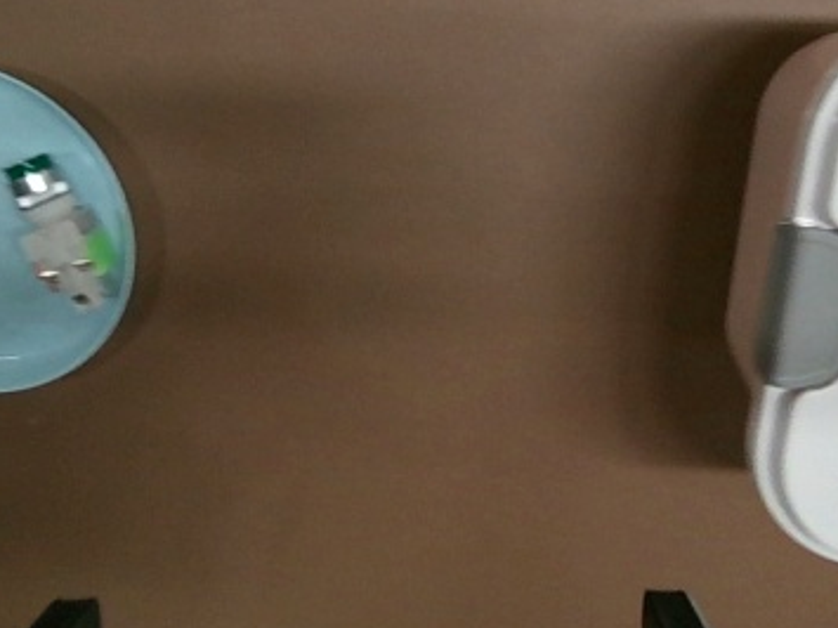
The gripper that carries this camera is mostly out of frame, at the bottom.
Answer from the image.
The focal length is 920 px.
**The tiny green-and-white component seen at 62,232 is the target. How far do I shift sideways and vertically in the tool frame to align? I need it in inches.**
Left: 7.1 inches, up: 2.2 inches.

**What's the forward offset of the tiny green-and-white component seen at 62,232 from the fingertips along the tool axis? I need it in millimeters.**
307 millimeters.

